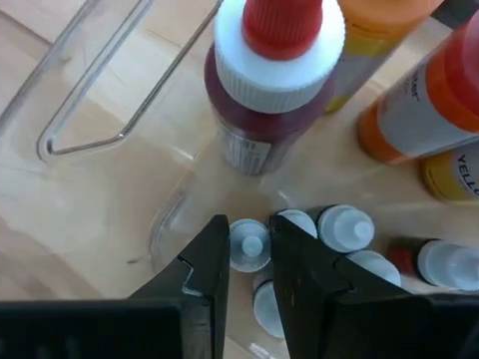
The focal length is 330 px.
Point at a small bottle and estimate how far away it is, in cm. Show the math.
Location: (446, 263)
Edge pixels: (435, 285), (448, 241)
Size in the image = √((448 − 435)² + (285 − 241)²) = 46 px
Physical size ≈ 1.7 cm
Depth = focal length × physical size ÷ size in the image = 330 × 1.7 ÷ 46 = 12.2 cm
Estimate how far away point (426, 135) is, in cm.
11.9
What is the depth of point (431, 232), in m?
0.159
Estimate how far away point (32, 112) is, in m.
0.174
